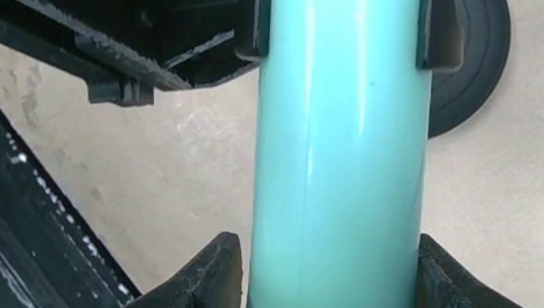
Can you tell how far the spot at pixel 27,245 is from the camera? 40.7 cm
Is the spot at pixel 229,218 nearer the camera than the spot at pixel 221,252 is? no
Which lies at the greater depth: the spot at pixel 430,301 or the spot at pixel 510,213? the spot at pixel 510,213
